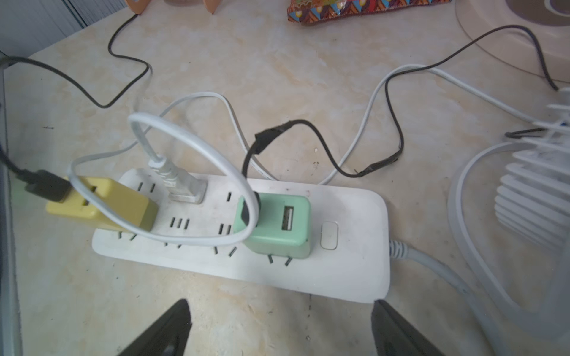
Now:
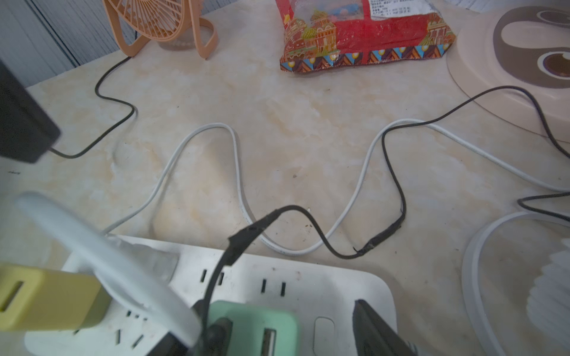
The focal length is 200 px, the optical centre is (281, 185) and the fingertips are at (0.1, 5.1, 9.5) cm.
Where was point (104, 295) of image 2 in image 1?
[151, 209]
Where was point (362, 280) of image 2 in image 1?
[361, 195]
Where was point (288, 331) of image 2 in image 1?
[302, 209]
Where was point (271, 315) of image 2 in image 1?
[289, 198]
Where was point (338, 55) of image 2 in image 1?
[345, 3]
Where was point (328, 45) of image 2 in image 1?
out of view
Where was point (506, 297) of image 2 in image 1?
[484, 213]
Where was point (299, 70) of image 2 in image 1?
[306, 20]
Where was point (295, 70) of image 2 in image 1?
[302, 20]
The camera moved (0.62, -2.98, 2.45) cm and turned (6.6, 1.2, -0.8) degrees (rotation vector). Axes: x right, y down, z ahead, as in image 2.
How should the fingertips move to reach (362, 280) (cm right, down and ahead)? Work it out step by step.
Match in image 1: (361, 195)
Lens distortion: small, but non-square pixels can throw off triangulation
Depth ~ 12.4 cm
Right of the camera ~ 5.0 cm
Down from the camera ~ 5.4 cm
From the fingertips = (right, down, depth) - fingertips = (5.0, 5.4, 12.4) - (0.1, 5.1, 9.5) = (4.9, 0.3, 2.9) cm
If I closed now, would that point be between the fingertips? no
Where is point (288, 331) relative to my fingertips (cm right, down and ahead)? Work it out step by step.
Match in image 1: (302, 209)
Lens distortion: small
Corrected for the turn = (302, 209) rotated by (-6.6, -1.2, 0.8) degrees = (298, 233)
Parallax in y = 233 - 331 = -98 px
Pixels from centre = 233 - 185 = 48 px
Depth = (focal length * move down - pixels from centre * move ahead) / parallax = (200 * (-2.98) - 48 * 2.45) / (-98) = (-596 - 117.6) / (-98) = -713.6 / (-98) = 7.3 cm
Right of the camera ~ 0.2 cm
Down from the camera ~ 5.0 cm
From the fingertips = (right, down, depth) - fingertips = (0.2, 5.0, 7.3) - (0.1, 5.1, 9.5) = (0.1, -0.1, -2.2) cm
If I closed now, would that point be between the fingertips? maybe
